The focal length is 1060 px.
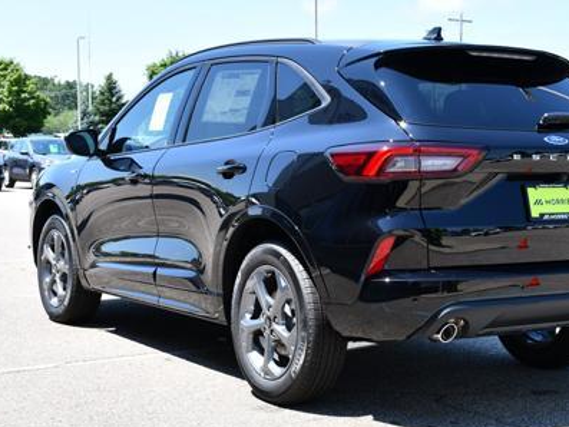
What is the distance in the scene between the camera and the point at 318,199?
5.00 meters

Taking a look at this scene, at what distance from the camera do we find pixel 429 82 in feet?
16.8

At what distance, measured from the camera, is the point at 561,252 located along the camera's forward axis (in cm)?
506

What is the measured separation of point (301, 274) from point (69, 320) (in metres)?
3.32

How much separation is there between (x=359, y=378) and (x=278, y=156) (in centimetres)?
150

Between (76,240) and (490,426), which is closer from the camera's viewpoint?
(490,426)

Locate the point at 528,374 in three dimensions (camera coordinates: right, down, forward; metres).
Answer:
(1.43, 0.95, 6.19)

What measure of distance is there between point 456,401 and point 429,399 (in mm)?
148

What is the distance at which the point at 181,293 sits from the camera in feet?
20.4

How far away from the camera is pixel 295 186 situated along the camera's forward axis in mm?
5135

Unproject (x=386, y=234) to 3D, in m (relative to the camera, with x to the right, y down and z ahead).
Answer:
(0.45, 0.09, 4.72)

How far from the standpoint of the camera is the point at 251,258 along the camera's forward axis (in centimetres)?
550

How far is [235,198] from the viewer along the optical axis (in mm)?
5556

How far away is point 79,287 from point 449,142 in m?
3.76

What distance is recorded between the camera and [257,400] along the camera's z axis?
18.3ft

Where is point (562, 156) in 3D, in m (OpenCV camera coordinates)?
(1.34, -0.27, 5.07)

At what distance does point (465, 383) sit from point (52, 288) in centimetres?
355

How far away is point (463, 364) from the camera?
6.45m

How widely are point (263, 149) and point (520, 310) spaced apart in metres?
1.55

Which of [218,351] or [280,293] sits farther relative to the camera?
[218,351]

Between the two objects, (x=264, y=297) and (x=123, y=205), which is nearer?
(x=264, y=297)
